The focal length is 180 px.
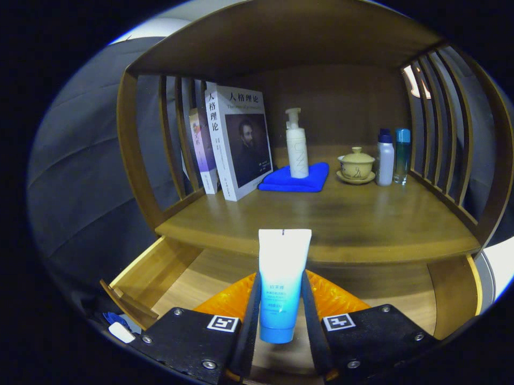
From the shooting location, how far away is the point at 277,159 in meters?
0.500

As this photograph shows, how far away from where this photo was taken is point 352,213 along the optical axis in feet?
0.755

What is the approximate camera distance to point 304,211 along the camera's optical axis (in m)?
0.266

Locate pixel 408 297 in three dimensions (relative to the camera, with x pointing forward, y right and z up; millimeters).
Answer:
(144, 232, -191)

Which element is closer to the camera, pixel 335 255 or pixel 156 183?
pixel 335 255

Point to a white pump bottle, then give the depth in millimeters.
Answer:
[297,144], 362 millimeters

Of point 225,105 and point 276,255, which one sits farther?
point 225,105

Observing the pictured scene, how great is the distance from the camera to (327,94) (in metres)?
0.369

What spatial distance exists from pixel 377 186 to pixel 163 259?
0.460 meters

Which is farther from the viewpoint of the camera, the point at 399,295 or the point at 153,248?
the point at 153,248

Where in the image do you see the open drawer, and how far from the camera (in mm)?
(156, 268), 259 mm

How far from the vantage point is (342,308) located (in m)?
0.066

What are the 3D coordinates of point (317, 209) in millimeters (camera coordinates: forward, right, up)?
(264, 95, -30)

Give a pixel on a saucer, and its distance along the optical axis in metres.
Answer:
(357, 181), 0.319 metres

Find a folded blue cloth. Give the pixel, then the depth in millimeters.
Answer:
(299, 184), 347 millimeters

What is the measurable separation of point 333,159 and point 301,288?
0.419m

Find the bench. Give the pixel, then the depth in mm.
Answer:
(350, 224), 207 mm

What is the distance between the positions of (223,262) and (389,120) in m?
0.570

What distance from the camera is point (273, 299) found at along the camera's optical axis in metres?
0.108

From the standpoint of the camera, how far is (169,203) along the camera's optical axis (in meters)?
0.837

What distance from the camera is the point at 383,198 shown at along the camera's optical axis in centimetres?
25.1

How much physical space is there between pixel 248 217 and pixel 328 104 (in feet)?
1.262
